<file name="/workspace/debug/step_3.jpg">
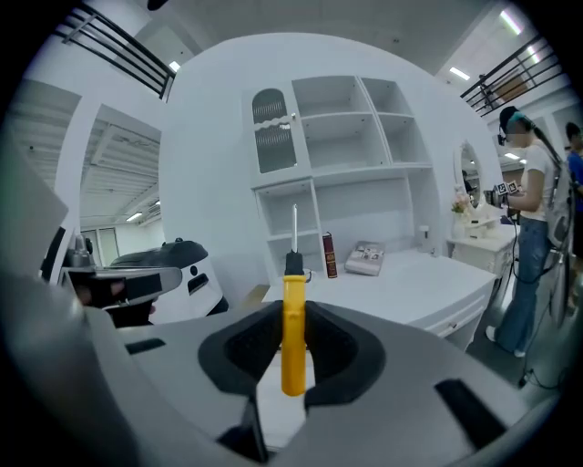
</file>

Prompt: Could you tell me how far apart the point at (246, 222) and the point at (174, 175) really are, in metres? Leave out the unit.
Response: 0.907

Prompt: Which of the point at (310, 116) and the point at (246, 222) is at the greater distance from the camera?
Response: point at (246, 222)

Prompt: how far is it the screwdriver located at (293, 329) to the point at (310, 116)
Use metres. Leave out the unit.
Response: 0.841

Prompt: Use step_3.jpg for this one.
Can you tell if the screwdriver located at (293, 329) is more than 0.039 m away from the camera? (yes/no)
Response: Yes

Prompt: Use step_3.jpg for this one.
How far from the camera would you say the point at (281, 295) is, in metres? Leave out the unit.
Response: 0.587

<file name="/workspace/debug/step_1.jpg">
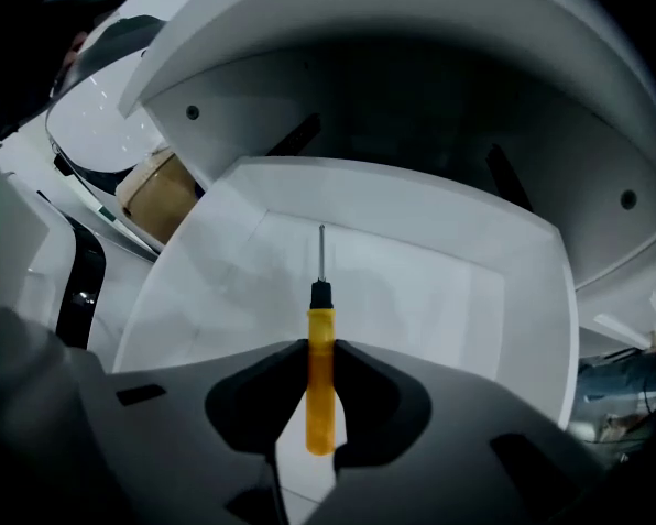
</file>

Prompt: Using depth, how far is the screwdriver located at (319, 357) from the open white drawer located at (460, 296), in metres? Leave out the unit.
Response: 0.148

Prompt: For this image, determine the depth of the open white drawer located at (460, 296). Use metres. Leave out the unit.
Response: 0.143

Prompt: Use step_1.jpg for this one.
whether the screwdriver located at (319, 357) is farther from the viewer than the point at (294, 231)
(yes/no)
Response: No

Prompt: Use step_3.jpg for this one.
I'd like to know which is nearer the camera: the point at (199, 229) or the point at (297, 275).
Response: point at (297, 275)

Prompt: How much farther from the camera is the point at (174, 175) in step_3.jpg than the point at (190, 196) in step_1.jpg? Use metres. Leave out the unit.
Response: 0.793

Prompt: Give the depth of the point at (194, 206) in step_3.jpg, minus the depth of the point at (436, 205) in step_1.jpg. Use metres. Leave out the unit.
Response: 0.881

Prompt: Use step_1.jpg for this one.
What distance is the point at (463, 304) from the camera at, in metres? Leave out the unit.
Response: 0.139

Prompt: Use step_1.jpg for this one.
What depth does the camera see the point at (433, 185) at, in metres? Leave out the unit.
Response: 0.105

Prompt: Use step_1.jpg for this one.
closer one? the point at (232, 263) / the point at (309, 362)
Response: point at (309, 362)

